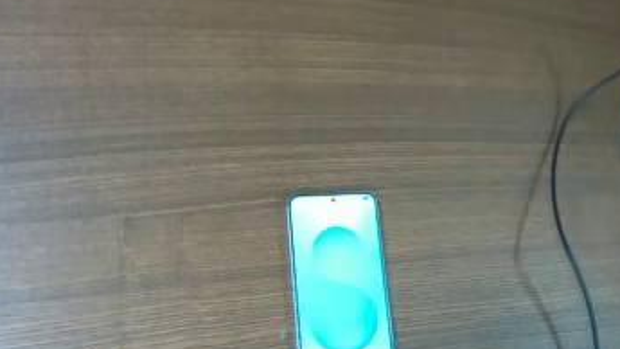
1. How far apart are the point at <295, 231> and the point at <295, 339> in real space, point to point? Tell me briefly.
Close to 78 millimeters.
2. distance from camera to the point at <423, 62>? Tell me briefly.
About 519 millimeters from the camera.
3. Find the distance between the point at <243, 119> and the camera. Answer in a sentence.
It's 469 millimeters away.
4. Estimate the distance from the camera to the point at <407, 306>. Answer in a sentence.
I'd say 452 millimeters.
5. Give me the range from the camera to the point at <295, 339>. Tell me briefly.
429 millimeters or so.
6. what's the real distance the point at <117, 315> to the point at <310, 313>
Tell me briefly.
roughly 127 millimeters
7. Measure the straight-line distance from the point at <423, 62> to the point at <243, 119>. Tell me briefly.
approx 170 millimeters
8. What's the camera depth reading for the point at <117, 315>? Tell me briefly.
413 millimeters from the camera.
